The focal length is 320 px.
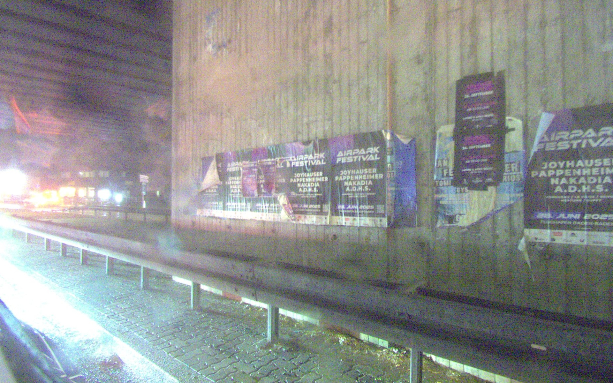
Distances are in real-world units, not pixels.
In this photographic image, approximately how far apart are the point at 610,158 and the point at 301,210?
7.85ft

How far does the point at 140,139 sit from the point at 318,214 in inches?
784

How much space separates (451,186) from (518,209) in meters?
0.45

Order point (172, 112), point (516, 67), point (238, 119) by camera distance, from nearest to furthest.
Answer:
point (516, 67), point (238, 119), point (172, 112)

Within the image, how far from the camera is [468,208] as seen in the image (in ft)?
7.74

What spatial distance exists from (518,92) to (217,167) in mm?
3376

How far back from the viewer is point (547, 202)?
2.09 metres

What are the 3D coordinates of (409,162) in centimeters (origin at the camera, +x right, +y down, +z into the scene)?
(92, -23, 272)

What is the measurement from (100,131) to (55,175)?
182 feet

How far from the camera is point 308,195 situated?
3301 mm

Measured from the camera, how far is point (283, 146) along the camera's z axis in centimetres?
342

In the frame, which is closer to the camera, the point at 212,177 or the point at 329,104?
the point at 329,104

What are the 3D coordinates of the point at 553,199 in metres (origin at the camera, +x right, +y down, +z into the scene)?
(1.61, 0.06, 2.04)

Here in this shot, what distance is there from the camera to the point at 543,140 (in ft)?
6.83

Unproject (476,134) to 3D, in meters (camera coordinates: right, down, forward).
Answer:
(1.29, -0.40, 2.34)

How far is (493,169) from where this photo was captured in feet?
7.40

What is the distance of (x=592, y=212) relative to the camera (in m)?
1.92

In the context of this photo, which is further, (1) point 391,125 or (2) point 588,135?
(1) point 391,125

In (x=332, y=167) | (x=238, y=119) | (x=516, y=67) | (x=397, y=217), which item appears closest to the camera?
(x=516, y=67)

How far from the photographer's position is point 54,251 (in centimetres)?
784

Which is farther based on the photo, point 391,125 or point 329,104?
point 329,104

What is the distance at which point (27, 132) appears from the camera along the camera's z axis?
17857 mm

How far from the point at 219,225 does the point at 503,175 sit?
130 inches
